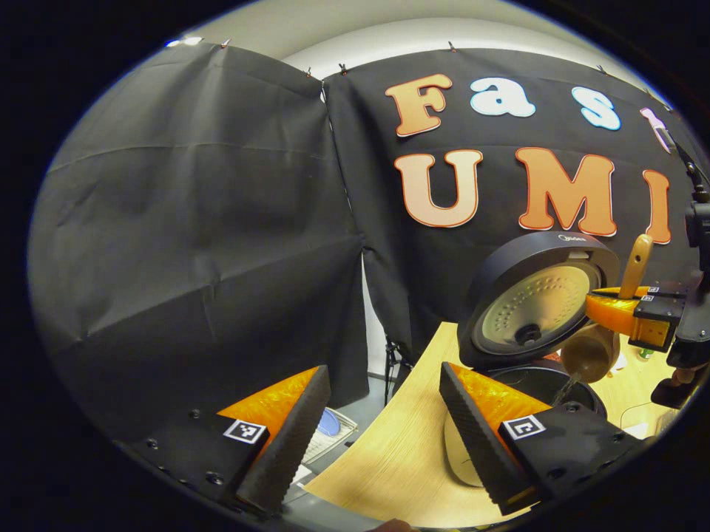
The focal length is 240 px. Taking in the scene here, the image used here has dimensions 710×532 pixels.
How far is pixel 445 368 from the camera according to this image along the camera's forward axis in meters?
0.131

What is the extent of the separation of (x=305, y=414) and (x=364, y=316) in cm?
105.0

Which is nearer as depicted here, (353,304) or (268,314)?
(268,314)

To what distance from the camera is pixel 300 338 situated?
28.70 inches

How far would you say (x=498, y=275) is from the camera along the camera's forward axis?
0.203 meters

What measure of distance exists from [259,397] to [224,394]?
0.570 m

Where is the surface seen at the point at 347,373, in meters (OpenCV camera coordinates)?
(-0.043, 0.572, 1.005)

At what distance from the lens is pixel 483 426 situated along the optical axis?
6.3cm

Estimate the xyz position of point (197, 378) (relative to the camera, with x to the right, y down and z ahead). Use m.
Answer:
(-0.391, 0.303, 0.414)

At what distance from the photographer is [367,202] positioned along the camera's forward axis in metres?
0.966

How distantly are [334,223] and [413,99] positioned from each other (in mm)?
677

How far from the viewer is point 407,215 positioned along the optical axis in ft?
2.921

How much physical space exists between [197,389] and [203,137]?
718mm

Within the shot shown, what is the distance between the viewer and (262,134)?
0.608 metres

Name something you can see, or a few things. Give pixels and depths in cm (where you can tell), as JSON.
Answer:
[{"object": "rice cooker", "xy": [541, 311], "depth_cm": 24.4}, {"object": "wooden spoon", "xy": [592, 351]}]

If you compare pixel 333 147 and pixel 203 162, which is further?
pixel 333 147

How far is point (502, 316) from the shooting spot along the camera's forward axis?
26.1 cm

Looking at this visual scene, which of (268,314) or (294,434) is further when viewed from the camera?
(268,314)
